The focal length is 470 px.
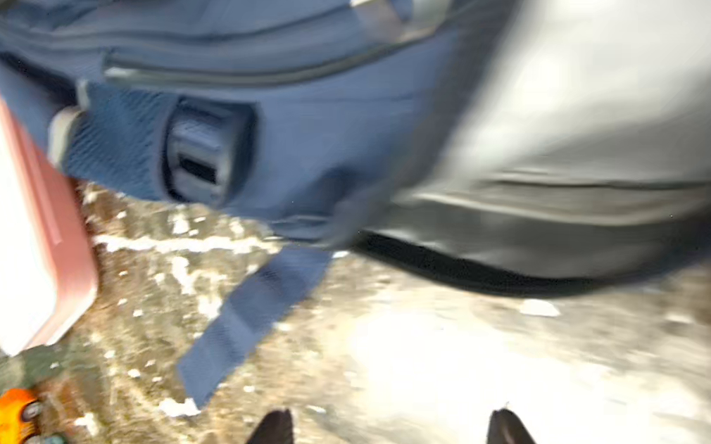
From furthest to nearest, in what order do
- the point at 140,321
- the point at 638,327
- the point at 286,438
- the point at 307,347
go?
the point at 140,321 → the point at 307,347 → the point at 638,327 → the point at 286,438

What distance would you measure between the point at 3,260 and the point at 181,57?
258 mm

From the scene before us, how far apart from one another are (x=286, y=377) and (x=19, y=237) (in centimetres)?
19.4

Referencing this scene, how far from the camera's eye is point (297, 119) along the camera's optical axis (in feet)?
0.428

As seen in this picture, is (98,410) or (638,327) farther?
(98,410)

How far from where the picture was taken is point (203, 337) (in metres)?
0.252

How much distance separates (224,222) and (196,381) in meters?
0.081

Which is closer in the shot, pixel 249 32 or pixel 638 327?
pixel 249 32

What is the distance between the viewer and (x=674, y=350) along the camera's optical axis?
5.23 inches

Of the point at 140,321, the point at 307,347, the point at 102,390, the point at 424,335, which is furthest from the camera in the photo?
the point at 102,390

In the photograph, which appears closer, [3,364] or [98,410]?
[98,410]

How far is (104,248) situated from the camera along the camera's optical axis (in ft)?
0.983

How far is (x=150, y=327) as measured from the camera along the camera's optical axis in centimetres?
27.9

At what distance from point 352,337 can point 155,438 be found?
0.508ft

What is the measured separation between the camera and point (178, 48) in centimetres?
12.4

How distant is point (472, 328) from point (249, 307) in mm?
109

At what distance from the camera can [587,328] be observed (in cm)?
14.5

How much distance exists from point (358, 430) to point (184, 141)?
0.127 meters

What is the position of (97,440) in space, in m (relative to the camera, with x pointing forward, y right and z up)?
(0.323, -0.159, -0.124)

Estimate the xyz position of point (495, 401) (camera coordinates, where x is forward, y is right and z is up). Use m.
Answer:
(0.166, 0.048, -0.056)

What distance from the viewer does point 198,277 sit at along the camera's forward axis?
251 mm

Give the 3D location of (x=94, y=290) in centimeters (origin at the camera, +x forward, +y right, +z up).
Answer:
(30.4, -15.7, -3.7)

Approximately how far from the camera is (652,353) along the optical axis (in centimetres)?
13.6
